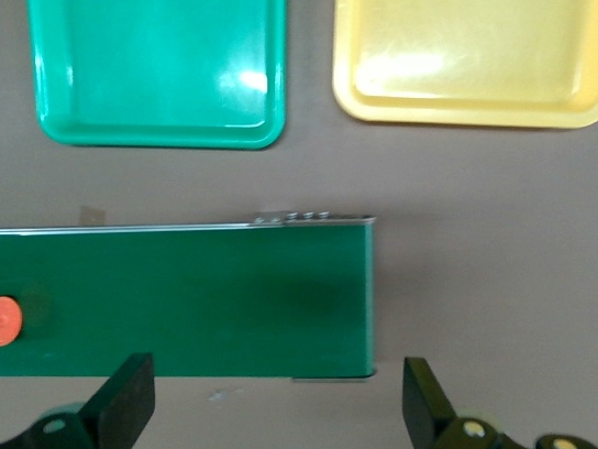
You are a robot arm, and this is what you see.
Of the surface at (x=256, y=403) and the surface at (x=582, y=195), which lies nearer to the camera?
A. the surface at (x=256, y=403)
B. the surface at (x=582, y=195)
B
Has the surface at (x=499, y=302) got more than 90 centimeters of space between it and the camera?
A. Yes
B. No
B
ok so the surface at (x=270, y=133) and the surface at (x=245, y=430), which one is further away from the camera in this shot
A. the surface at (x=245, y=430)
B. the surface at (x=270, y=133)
A
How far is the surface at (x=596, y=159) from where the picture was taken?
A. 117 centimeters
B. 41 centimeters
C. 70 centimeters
B
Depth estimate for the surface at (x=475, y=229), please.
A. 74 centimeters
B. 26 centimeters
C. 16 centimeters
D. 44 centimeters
D
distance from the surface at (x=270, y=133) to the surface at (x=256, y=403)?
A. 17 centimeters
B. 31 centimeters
B
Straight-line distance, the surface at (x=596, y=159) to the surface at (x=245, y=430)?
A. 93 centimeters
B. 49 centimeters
B
